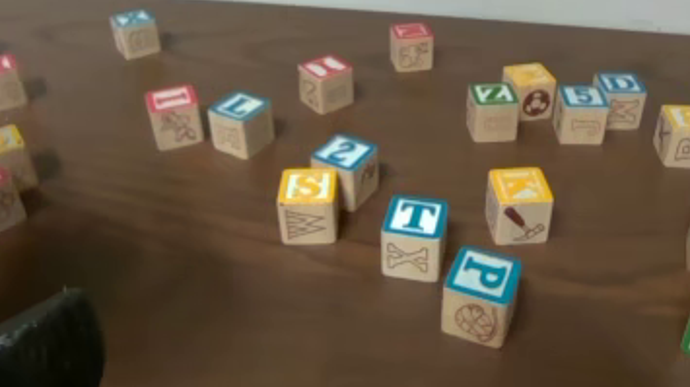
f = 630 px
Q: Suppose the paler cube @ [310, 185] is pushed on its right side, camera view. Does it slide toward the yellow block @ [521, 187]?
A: no
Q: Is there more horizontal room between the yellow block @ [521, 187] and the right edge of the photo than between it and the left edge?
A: no
